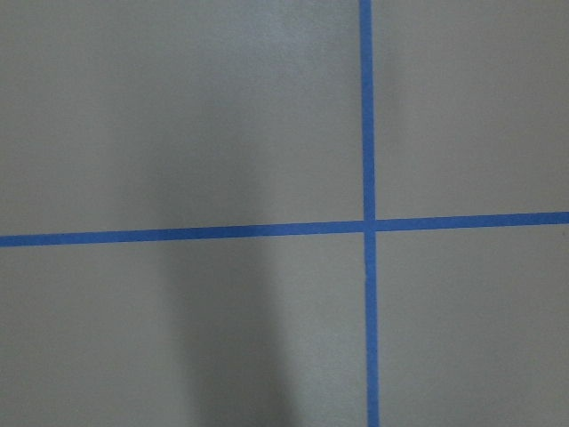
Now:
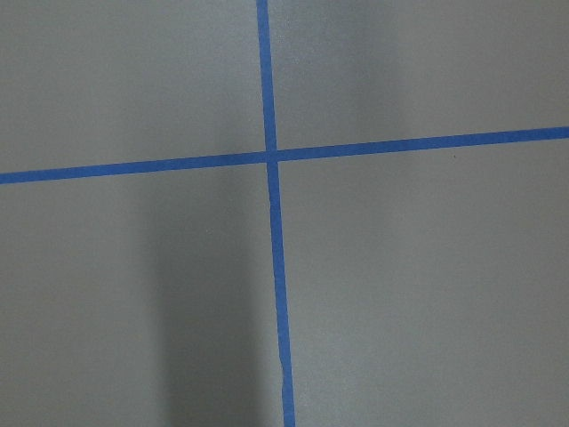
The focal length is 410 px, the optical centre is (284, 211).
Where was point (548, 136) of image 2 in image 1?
out of view
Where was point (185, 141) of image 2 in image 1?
[276, 206]
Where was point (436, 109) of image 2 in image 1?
[547, 182]
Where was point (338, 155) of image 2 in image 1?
[439, 226]
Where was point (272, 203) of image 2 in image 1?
[367, 274]
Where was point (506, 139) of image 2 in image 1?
out of view
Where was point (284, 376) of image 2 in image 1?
out of view
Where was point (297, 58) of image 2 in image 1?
[400, 121]
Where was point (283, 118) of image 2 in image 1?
[382, 185]
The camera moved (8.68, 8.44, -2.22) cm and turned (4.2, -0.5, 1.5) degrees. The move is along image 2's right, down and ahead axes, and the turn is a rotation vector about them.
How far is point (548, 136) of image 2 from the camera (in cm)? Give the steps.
Same point in image 1: out of view, so can't triangulate
Estimated depth ≈ 35.4 cm
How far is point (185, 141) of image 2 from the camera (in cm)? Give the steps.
Same point in image 1: (276, 206)
Lens distortion: small
Without the rotation = (276, 206) rotated by (-4.2, 0.5, -1.5) degrees = (280, 236)
Shift in x = 280 − 185 = 95 px
Pixels from centre = 280 − 284 = -4 px
Depth = (focal length × move right − pixels from centre × move ahead) ÷ shift = (410 × 8.68 − (-4) × (-2.22)) ÷ 95 = (3558.8 − 8.88) ÷ 95 = 3549.92 ÷ 95 = 37.4 cm
